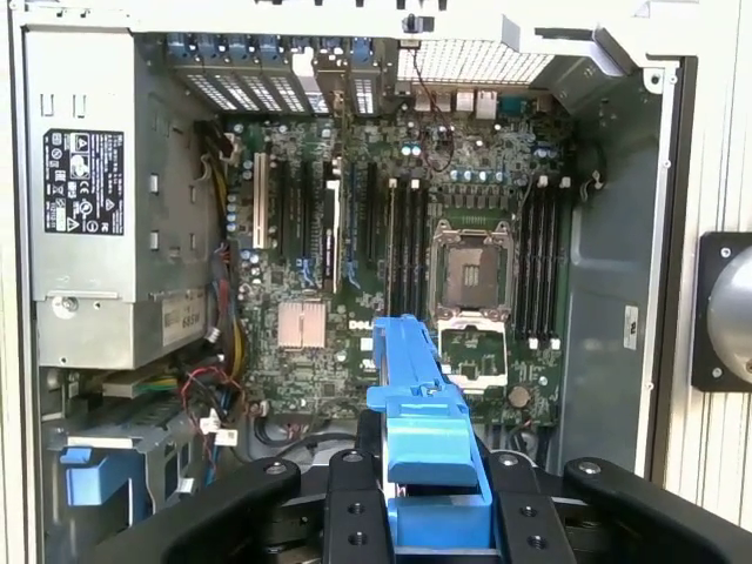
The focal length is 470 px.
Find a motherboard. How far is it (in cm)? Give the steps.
Location: (405, 212)
Edge pixels: (237, 263), (566, 263)
Size in pixels = 566 − 237 = 329 px
True size ≈ 31.4 cm
Distance from the camera = focal length × true size ÷ size in pixels = 470 × 31.4 ÷ 329 = 44.9 cm
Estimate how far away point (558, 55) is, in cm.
30.1
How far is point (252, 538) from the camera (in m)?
0.10
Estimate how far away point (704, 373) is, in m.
0.47
